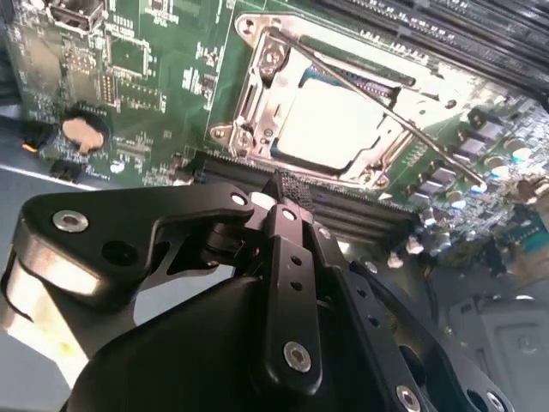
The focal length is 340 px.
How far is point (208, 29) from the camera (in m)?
0.133
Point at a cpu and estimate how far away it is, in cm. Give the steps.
Position in the image: (330, 124)
Edge pixels: (289, 112), (373, 141)
Size in the image = sqrt((373 - 289)**2 + (141 - 112)**2) = 89 px
True size ~ 4.3 cm
Distance = focal length * true size / size in the image = 340 * 4.3 / 89 = 16.4 cm
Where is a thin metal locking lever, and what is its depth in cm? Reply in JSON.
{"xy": [414, 130], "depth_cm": 15.6}
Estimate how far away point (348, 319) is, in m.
0.081
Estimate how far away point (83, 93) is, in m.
0.160
